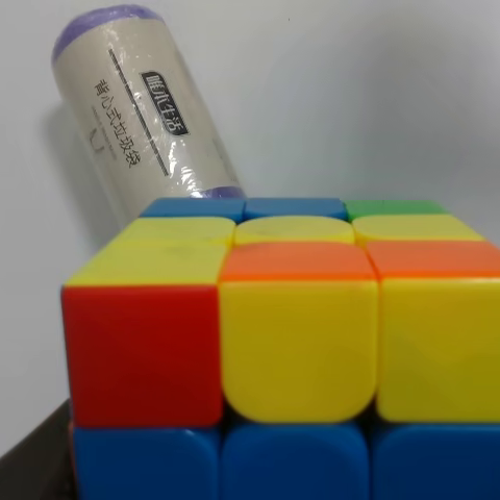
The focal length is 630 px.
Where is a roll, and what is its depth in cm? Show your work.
Position in the image: (143, 115)
Edges: (84, 141), (196, 88)
Size in the image = sqrt((196 - 84)^2 + (141 - 88)^2) = 124 px
True size: about 5.6 cm
Distance = focal length * true size / size in the image = 630 * 5.6 / 124 = 28.5 cm
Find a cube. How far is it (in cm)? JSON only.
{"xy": [299, 365], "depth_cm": 7.4}
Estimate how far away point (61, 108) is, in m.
0.352
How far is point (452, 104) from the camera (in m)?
0.359
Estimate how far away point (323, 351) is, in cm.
7.3
